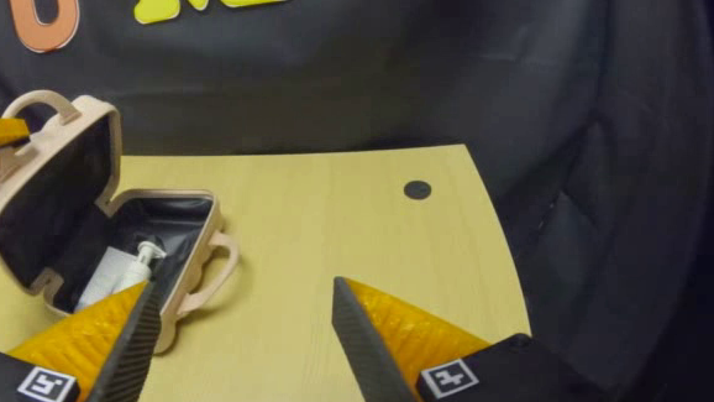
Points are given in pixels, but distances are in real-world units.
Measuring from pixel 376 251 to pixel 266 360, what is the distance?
0.831 ft

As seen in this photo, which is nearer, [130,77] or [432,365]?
[432,365]

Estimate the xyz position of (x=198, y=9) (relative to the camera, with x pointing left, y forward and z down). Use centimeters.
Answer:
(28.7, 65.2, -41.7)

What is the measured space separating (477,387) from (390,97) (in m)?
0.748

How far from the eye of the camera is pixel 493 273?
577 mm

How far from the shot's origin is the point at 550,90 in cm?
76.8

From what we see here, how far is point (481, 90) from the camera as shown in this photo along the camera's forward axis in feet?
2.528

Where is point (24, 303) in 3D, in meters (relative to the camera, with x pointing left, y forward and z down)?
(0.554, 0.516, 0.239)

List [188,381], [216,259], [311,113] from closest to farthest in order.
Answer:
1. [188,381]
2. [216,259]
3. [311,113]

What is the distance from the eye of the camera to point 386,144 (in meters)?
0.857

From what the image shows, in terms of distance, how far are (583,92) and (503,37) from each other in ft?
0.818

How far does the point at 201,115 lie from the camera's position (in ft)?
2.649

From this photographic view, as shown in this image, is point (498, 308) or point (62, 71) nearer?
point (498, 308)

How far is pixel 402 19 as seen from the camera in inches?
26.29

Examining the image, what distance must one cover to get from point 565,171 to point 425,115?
41.2cm

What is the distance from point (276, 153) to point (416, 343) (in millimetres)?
802

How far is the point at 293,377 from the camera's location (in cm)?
46.1

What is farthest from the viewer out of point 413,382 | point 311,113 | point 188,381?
point 311,113

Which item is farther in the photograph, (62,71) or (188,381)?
(62,71)

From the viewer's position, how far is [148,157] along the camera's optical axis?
0.900 m

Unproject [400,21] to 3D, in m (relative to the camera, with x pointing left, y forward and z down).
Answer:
(-0.097, 0.671, -0.357)

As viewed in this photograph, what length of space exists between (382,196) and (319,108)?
0.239 metres

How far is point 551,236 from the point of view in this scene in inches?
41.77
